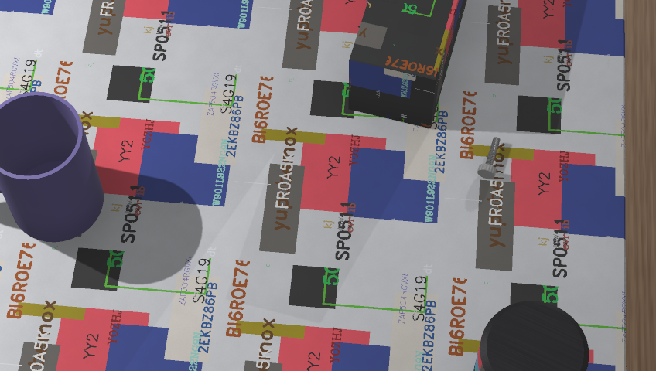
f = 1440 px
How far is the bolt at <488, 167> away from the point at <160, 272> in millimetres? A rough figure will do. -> roughly 273 mm
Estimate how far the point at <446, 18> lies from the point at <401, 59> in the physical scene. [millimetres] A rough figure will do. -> They're about 53 mm apart.
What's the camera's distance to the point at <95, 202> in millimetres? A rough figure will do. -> The depth is 1125 mm.
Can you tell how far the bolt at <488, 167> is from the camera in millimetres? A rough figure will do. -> 1145 mm or so.
